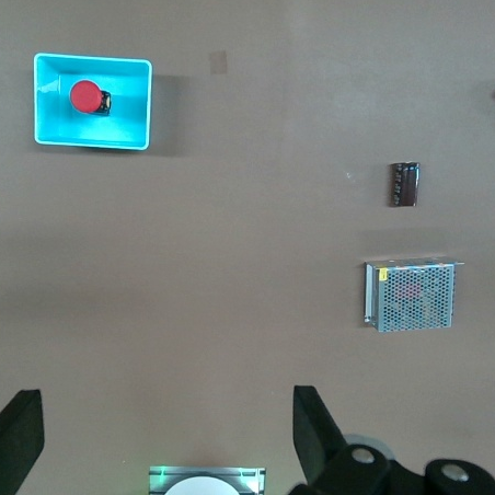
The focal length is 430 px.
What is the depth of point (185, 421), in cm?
69.0
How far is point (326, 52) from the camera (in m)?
0.571
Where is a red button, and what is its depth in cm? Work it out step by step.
Location: (85, 94)
Opposite edges: (85, 80), (85, 112)
Size in pixels = 112 − 80 = 32 px
True size ≈ 3.8 cm
Depth = focal length × true size ÷ size in pixels = 430 × 3.8 ÷ 32 = 51.1 cm
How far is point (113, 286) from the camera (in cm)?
64.2
